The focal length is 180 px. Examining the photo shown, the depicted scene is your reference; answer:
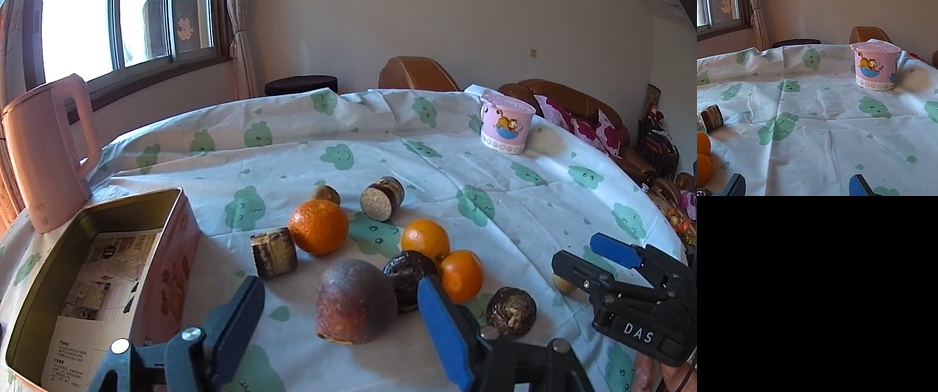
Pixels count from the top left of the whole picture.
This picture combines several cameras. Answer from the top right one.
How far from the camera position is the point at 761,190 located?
0.135m

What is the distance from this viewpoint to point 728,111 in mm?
270

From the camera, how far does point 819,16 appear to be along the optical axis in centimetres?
232.6

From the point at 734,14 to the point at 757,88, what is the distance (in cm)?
222.8

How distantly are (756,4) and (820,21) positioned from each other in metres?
0.899

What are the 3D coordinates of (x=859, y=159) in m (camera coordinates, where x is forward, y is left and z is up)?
(0.176, -0.045, -0.063)

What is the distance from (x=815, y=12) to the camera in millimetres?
2309

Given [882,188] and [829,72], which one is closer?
[882,188]

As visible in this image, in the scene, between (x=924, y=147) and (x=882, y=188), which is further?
(x=924, y=147)

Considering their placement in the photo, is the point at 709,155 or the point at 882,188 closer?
the point at 882,188

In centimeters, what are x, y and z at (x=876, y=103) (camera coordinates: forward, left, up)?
(28.6, -9.8, -0.8)

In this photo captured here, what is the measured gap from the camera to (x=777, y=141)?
0.201 m

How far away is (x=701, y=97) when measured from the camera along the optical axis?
13.19 inches

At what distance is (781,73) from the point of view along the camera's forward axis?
1.342 feet

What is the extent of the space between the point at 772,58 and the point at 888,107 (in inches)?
11.47

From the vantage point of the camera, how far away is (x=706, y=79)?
0.399m

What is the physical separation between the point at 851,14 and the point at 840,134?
2382mm
